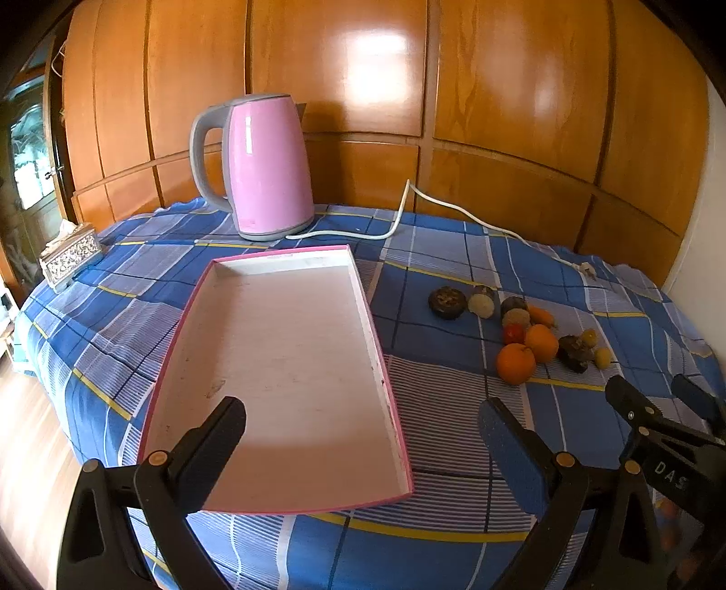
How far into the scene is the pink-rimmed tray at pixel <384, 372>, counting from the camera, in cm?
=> 20.0 cm
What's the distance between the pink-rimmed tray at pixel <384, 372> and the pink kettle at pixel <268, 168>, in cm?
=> 34.2 cm
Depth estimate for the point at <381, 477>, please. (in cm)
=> 16.4 cm
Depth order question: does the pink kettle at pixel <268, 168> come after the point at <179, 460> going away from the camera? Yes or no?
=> Yes
